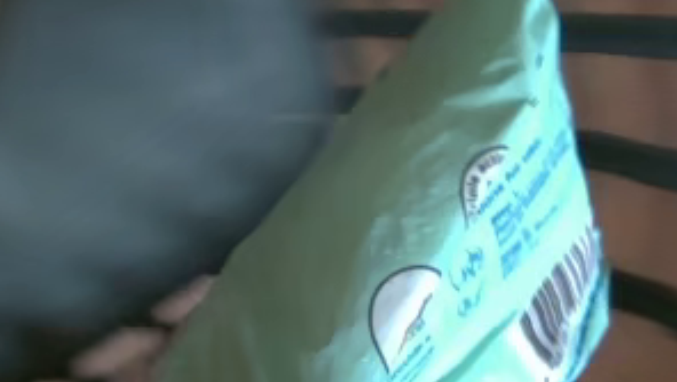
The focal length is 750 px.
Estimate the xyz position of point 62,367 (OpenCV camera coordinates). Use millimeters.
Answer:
(-101, 65, 257)

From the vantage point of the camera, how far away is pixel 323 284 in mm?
88

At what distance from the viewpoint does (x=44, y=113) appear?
0.232 m

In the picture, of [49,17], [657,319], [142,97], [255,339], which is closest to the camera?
[255,339]

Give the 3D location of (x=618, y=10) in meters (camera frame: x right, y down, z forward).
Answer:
(0.064, -0.042, 0.192)

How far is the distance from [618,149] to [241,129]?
0.398 feet

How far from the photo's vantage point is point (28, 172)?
0.772 ft

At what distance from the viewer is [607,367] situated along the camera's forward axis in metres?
0.192

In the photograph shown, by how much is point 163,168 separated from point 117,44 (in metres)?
0.046

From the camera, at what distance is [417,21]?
25.6 centimetres

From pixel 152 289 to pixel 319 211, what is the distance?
18.8cm

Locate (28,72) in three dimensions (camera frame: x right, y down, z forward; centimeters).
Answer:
(-9.9, -3.9, 22.6)

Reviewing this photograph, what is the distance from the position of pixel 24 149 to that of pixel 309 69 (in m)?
0.104

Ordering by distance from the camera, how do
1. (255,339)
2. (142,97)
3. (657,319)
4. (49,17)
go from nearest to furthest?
1. (255,339)
2. (657,319)
3. (49,17)
4. (142,97)

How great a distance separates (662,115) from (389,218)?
12.3 centimetres

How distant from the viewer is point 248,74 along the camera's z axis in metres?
0.261

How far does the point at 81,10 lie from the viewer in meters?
0.229

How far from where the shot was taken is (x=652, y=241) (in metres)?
0.196

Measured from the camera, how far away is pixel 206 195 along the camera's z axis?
0.876 ft

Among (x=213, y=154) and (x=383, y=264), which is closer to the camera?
(x=383, y=264)

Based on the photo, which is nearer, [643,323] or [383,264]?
[383,264]

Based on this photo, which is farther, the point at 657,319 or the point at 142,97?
the point at 142,97
